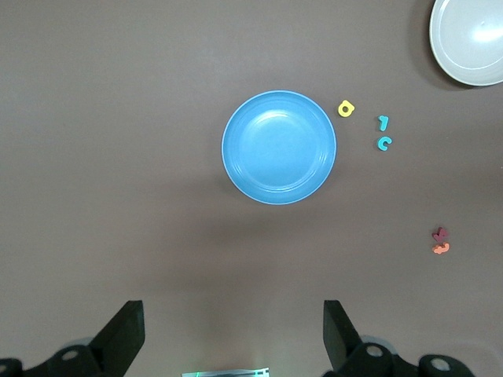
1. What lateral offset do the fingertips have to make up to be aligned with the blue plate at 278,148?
Right: 53 mm.
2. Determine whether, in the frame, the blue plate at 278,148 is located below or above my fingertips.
Above.
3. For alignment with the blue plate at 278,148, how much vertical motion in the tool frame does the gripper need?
Up: 107 mm.
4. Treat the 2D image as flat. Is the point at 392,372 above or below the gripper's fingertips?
Below.
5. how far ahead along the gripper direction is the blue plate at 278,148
390 mm.
